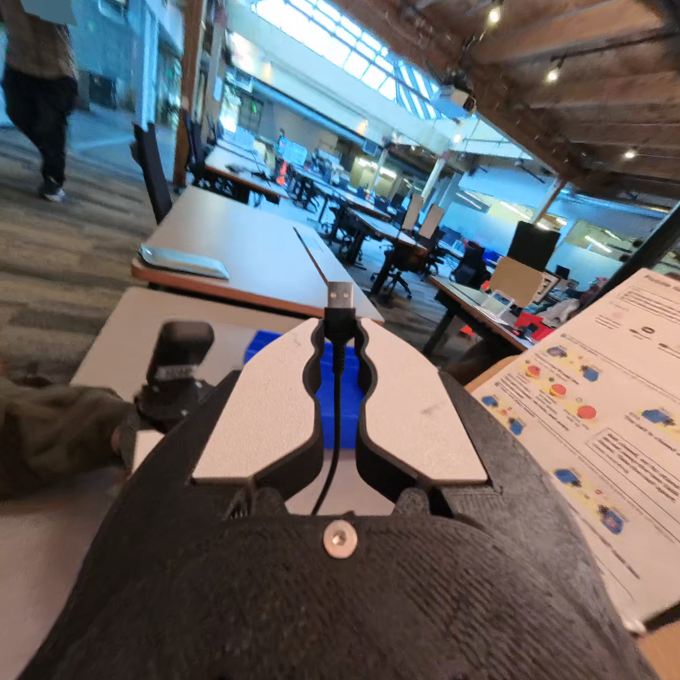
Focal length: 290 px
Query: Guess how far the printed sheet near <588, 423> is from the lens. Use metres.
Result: Roughly 0.377 metres from the viewpoint.
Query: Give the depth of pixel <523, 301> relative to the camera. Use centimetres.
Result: The camera is 179.8 centimetres from pixel <523, 301>.
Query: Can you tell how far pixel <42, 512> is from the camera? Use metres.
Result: I'd say 0.307 metres.
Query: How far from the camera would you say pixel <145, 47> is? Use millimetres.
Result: It's 4313 millimetres away.
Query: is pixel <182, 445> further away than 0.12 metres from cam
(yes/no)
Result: no
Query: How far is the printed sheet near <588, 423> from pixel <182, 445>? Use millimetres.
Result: 486 millimetres
